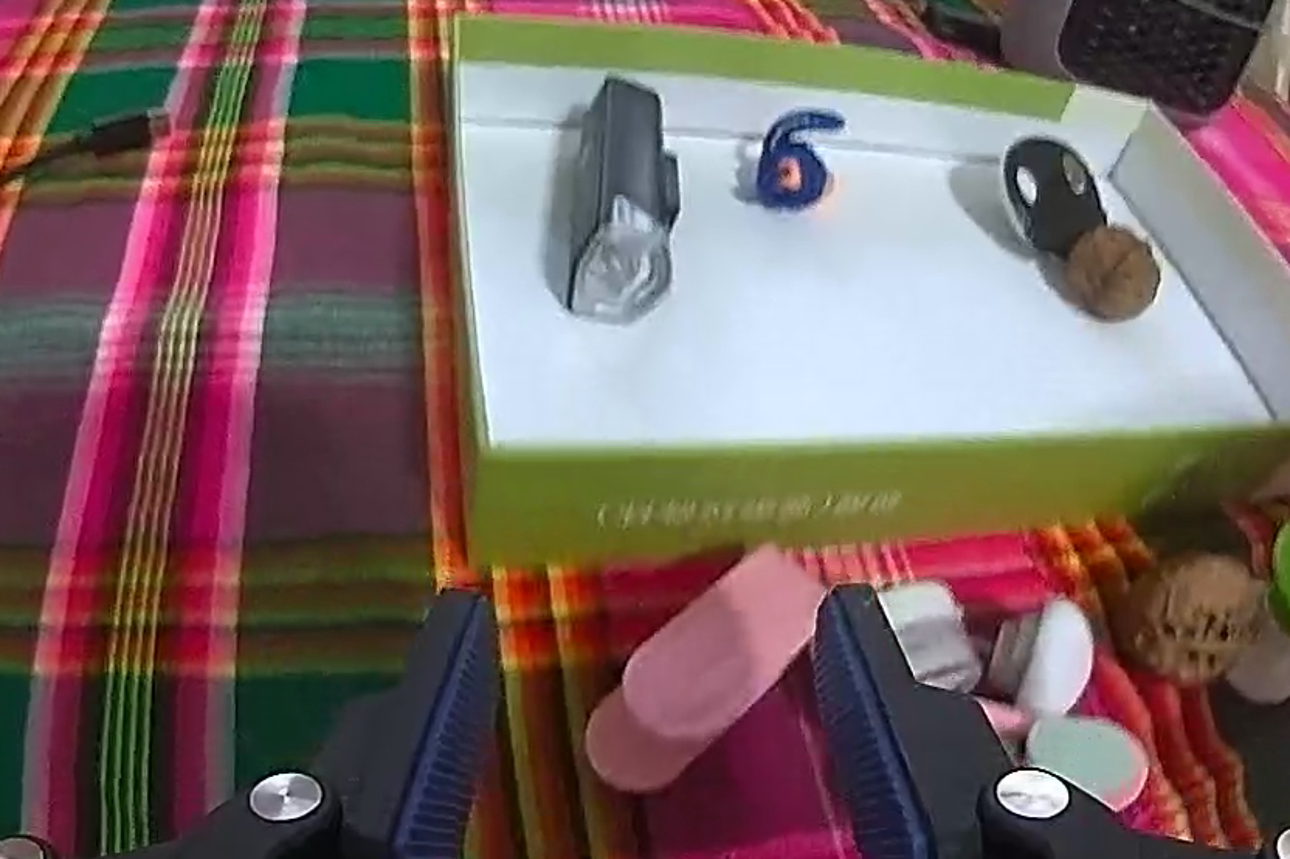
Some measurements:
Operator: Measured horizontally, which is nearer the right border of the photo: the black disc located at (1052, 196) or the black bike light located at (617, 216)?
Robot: the black disc
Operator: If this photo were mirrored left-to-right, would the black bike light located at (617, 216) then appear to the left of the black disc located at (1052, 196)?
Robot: no
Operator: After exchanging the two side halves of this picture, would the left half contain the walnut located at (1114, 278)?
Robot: yes
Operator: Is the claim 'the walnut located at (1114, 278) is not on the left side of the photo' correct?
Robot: yes
